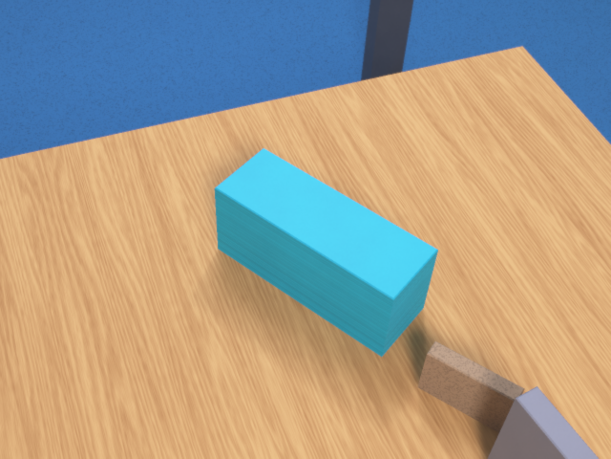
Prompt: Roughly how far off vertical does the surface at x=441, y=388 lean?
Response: approximately 0 deg

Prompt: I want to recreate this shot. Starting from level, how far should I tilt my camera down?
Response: approximately 49 deg

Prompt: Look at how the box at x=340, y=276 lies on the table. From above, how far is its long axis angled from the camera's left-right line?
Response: approximately 38 deg

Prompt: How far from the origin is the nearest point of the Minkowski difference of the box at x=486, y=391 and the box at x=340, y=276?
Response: approximately 1.2 inches

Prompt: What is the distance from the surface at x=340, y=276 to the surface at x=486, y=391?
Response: approximately 4.5 inches

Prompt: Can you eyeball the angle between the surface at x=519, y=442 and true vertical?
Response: approximately 0 deg

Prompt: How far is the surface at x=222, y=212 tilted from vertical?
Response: approximately 0 deg

